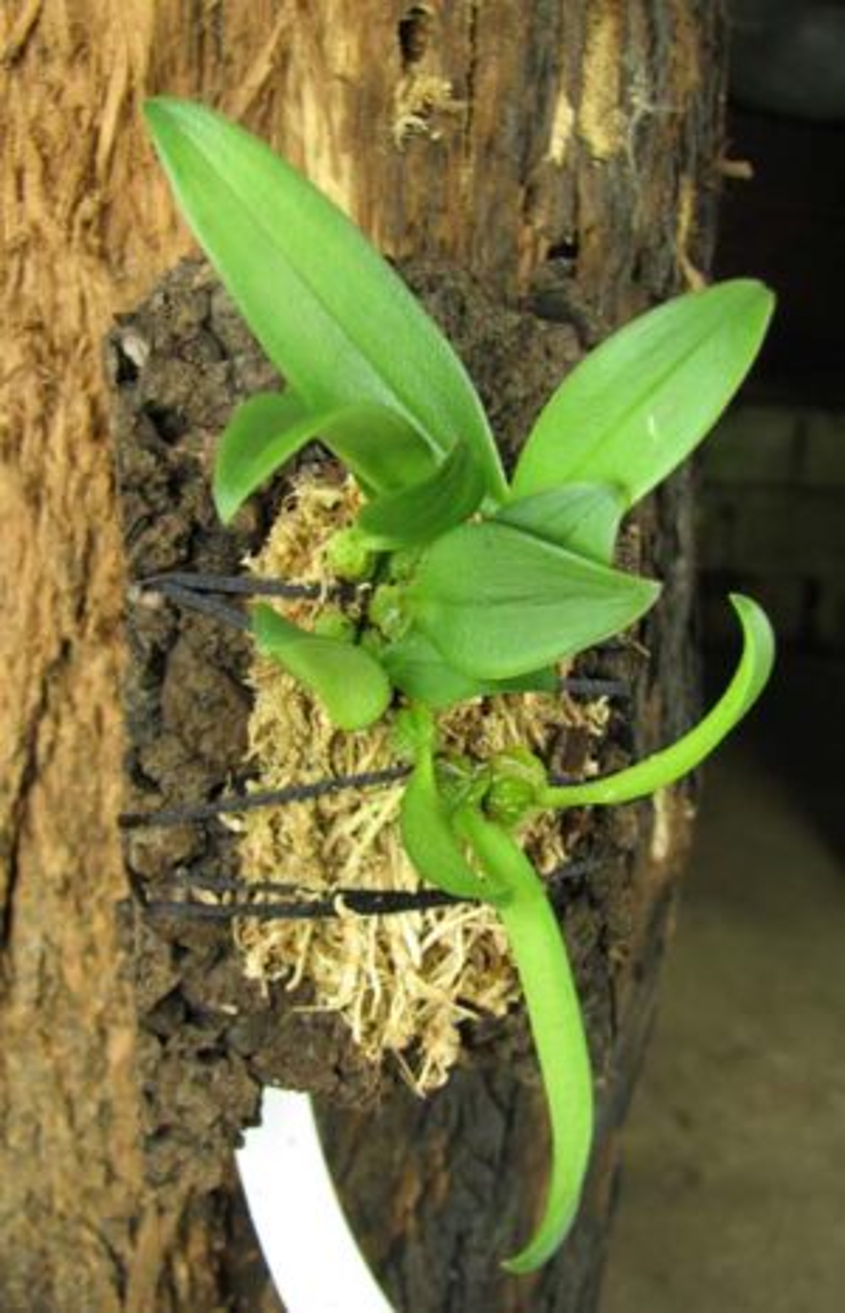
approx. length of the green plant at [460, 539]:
209 millimetres
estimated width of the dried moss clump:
74 millimetres
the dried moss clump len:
123 millimetres
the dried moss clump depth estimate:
536 millimetres
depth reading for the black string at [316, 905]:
536 millimetres
